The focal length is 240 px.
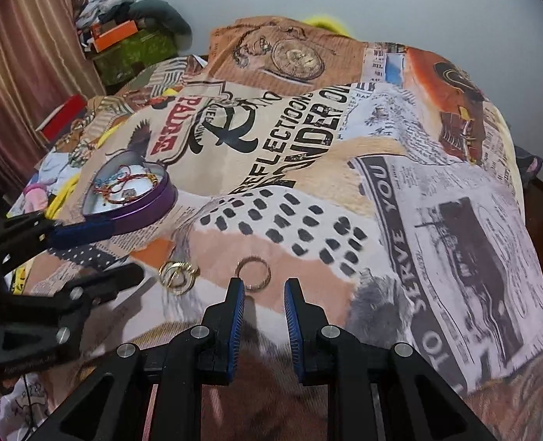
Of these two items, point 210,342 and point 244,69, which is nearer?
point 210,342

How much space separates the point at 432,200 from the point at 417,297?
105 millimetres

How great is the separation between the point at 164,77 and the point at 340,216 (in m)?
1.039

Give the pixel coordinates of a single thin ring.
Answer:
(255, 274)

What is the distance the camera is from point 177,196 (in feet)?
0.794

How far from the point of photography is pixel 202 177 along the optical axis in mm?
250

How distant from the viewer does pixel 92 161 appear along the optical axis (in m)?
0.309

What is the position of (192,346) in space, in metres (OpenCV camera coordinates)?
(-0.025, 0.041, 0.068)

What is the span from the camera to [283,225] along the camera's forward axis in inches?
6.48

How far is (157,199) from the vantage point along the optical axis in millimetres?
212

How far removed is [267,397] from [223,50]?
0.604 metres

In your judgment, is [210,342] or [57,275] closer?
[210,342]

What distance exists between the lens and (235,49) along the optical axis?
45.5 cm

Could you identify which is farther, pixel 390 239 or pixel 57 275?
pixel 57 275

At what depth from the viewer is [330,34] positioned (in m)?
0.538

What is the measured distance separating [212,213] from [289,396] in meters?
0.134

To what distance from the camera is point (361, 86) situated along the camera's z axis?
0.334m

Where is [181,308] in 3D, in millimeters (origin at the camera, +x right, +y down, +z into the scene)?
(-56, 55, 136)
